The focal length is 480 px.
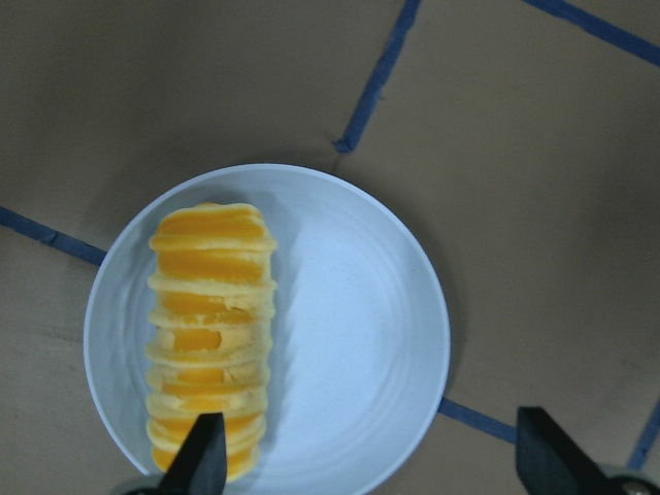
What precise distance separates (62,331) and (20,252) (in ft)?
0.174

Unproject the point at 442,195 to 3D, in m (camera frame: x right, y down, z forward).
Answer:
(0.065, -0.031, 0.281)

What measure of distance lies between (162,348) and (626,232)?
0.270 meters

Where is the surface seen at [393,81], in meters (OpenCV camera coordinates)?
(0.035, -0.095, 0.276)

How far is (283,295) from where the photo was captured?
0.282 meters

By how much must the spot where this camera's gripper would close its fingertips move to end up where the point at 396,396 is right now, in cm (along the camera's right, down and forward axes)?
(2.6, 3.0, 12.1)

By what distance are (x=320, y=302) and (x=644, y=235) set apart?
0.196 m

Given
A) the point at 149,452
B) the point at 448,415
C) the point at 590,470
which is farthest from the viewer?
the point at 448,415

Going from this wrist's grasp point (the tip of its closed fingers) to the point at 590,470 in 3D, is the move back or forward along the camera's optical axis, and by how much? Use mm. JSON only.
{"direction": "back", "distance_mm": 50}

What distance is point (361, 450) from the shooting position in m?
0.283

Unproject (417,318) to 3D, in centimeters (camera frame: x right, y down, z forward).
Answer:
(4.9, 4.0, 27.4)

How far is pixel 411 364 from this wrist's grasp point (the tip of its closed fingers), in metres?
0.123

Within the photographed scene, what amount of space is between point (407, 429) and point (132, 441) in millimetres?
156

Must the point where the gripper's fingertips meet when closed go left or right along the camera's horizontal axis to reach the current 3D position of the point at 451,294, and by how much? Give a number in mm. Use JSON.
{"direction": "right", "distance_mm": 59}

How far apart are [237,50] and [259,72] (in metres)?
0.018

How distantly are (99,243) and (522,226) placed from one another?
0.250 m

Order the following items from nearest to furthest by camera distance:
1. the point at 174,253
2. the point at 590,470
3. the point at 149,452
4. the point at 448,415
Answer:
1. the point at 590,470
2. the point at 174,253
3. the point at 149,452
4. the point at 448,415

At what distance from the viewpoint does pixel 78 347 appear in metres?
0.288

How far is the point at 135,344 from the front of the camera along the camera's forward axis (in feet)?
0.902

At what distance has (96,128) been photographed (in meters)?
0.277

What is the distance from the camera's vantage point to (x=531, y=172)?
28.0cm

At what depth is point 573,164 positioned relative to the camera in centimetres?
28.0

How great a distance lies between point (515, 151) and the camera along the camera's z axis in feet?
0.915

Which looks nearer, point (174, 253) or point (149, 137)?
point (174, 253)

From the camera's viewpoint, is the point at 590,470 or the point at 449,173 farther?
the point at 449,173

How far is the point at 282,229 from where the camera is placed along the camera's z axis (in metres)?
0.278

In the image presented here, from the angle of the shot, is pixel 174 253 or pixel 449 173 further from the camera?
pixel 449 173
